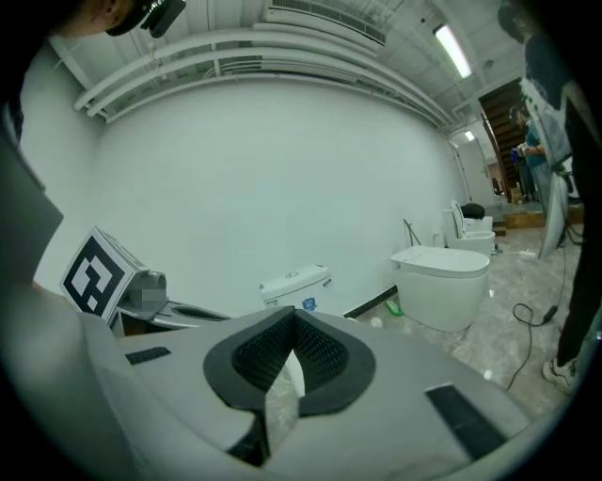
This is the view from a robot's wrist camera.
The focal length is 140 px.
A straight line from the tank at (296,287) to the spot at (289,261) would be 16.5 in long.
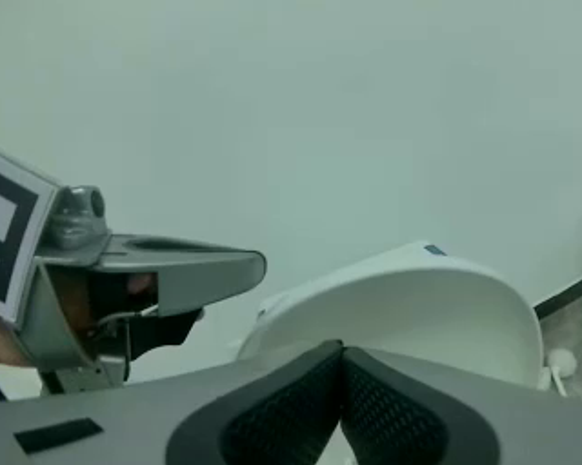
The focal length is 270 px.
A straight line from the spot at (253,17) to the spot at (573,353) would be 54.7 in long.
